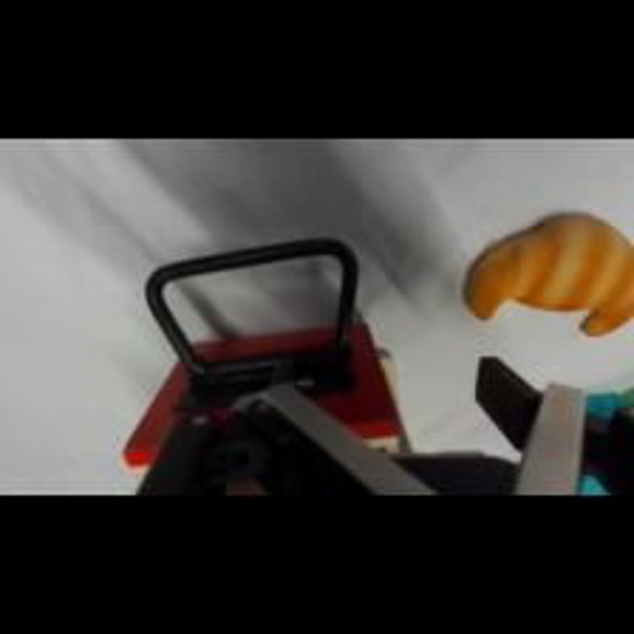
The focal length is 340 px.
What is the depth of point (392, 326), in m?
0.233
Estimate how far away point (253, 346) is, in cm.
21.9
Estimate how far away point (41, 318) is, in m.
0.219
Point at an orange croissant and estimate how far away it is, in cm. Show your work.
Pixel: (570, 261)
Edges: (548, 308), (562, 219)
Apparent span = sqrt((562 - 548)**2 + (308 - 219)**2) = 90 px
Real span ~ 5.2 cm
Distance = focal length * real span / apparent span = 340 * 5.2 / 90 = 19.6 cm
